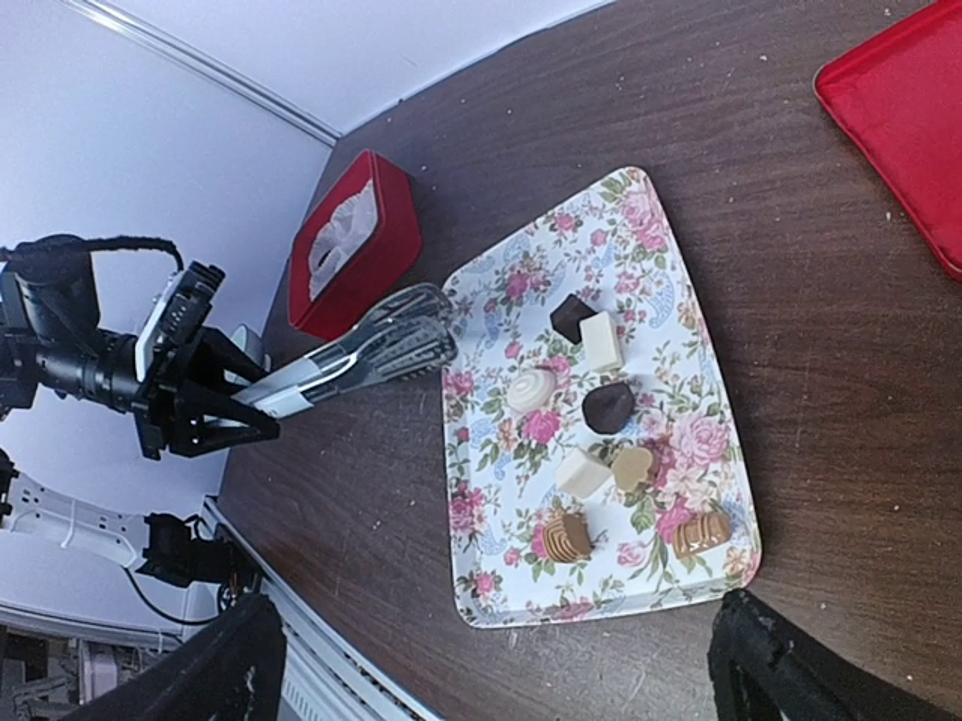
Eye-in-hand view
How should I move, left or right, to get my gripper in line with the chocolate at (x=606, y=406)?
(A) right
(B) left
A
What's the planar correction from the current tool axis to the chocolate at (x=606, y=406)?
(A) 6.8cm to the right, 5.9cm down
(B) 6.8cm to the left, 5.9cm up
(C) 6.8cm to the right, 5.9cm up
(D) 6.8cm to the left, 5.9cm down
A
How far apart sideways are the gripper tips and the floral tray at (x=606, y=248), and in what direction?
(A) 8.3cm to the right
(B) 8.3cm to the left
A
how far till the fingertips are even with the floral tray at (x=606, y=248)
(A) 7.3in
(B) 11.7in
B
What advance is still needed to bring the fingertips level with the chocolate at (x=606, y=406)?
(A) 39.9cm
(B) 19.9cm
B
